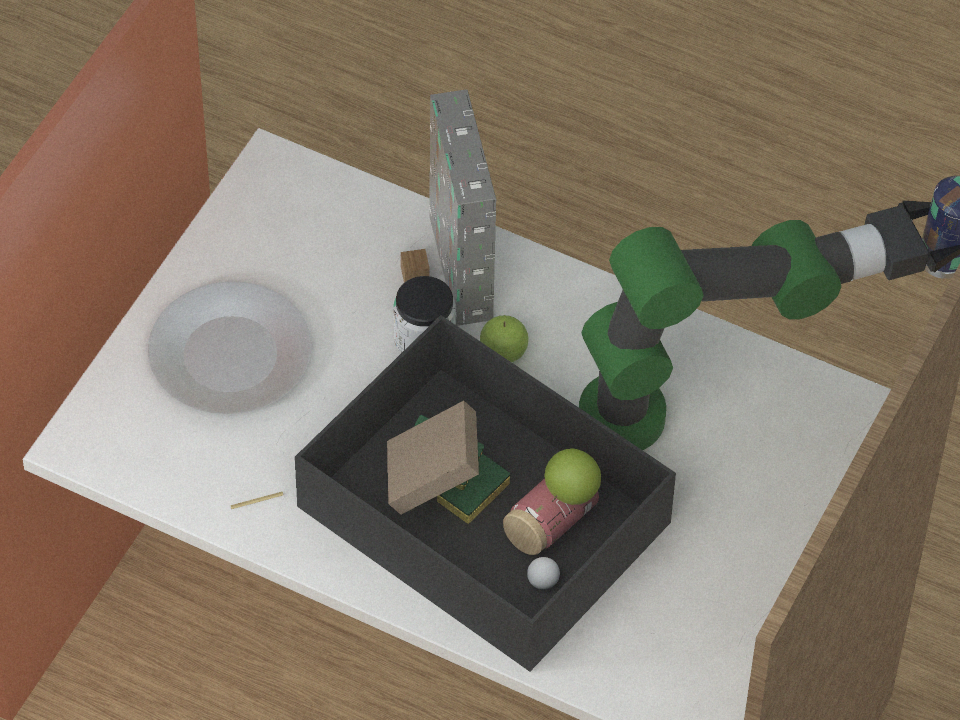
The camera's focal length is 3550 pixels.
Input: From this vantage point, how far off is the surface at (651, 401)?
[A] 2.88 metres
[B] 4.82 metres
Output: B
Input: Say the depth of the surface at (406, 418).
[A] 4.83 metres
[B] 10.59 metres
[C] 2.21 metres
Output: A
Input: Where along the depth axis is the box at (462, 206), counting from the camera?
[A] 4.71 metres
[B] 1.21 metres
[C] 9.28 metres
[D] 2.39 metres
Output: A
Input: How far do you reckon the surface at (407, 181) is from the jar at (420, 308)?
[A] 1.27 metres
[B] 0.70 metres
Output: A
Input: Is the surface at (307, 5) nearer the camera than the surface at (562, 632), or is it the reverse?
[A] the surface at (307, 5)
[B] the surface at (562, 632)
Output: B
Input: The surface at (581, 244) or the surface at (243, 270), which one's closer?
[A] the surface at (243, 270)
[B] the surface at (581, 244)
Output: A
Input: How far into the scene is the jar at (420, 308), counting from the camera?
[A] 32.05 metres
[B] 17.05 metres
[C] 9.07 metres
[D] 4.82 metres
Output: D
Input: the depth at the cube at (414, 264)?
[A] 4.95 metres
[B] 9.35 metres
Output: A
